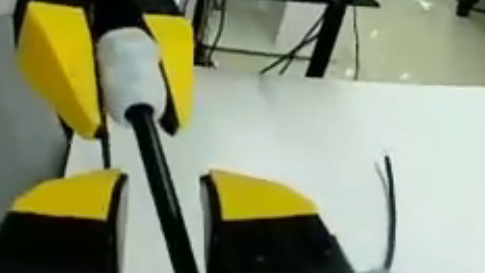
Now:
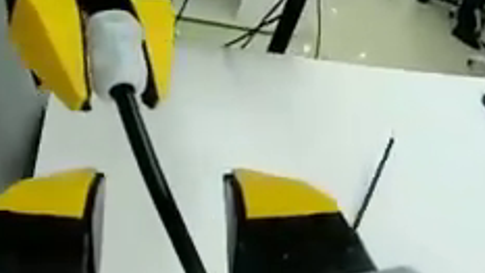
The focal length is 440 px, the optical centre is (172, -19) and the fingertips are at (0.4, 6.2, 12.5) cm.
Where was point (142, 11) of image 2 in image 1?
[158, 31]
